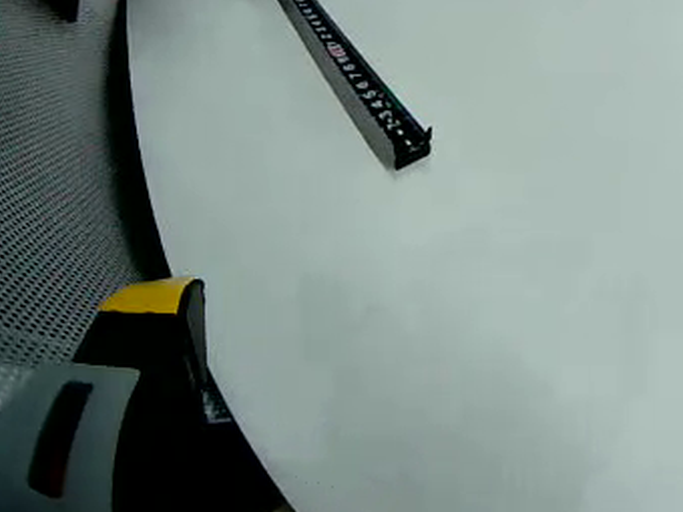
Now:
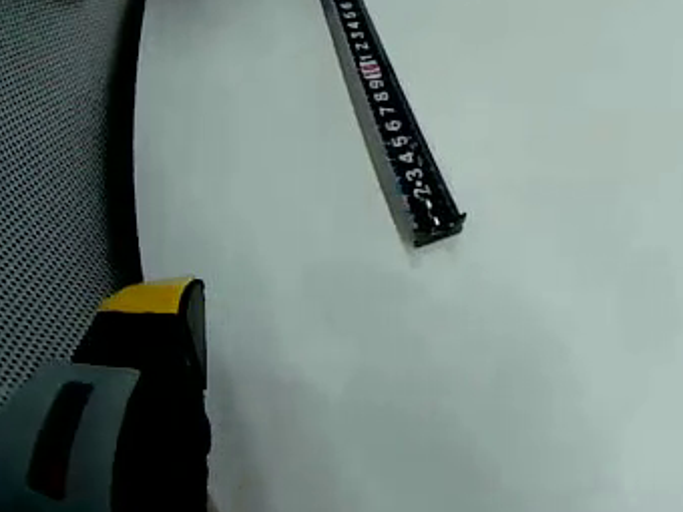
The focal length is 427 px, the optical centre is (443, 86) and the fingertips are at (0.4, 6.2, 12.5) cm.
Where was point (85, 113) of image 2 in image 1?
[91, 119]
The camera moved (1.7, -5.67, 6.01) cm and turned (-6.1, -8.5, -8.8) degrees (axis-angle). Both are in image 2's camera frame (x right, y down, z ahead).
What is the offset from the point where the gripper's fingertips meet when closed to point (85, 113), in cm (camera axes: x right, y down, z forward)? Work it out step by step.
Same point in image 1: (91, 119)
Lens distortion: noticeable, but triangulation still works here
Without the rotation = (91, 119) rotated by (6.1, 8.5, 8.8) degrees = (188, 28)
Disparity in x = 188 − 85 = 103 px
Pixels from centre = 188 − 443 = -255 px
Depth = (focal length × move right − pixels from centre × move ahead) / disparity = (427 × 1.7 − (-255) × 6.01) / 103 = (725.9 − (-1532.55)) / 103 = 2258.45 / 103 = 21.9 cm
Right of the camera ≈ -25.0 cm
Down from the camera ≈ 1.9 cm
Offset = (right, down, depth) − fingertips = (-25.0, 1.9, 21.9) − (0.4, 6.2, 12.5) = (-25.4, -4.3, 9.4) cm
Is that point where the fingertips would close? no
